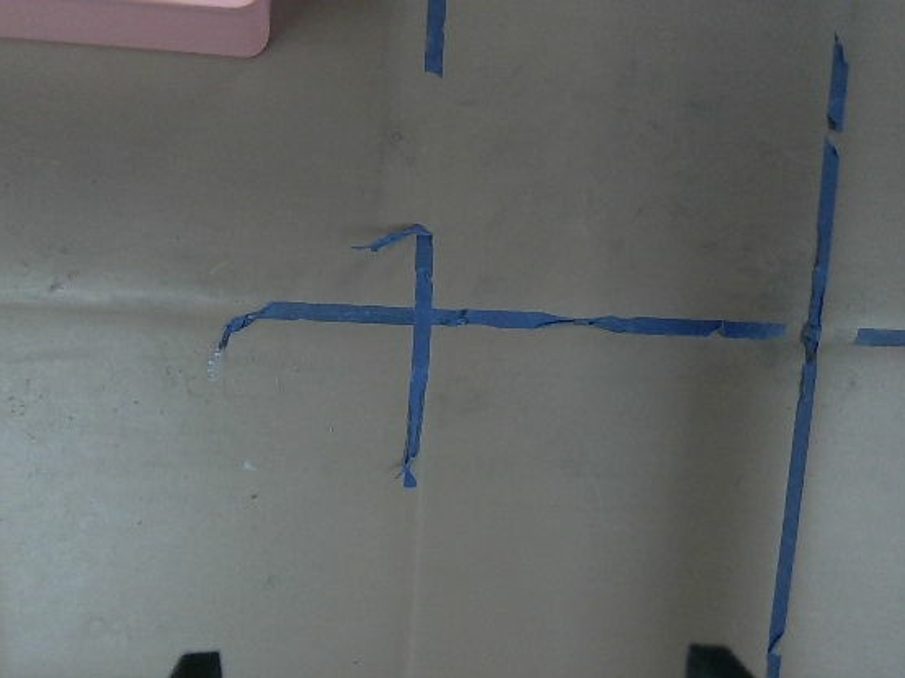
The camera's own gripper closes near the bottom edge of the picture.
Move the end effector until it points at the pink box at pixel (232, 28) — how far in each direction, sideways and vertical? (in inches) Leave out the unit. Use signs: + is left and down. (+3.4, -8.0)
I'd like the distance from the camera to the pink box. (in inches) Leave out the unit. 13.9
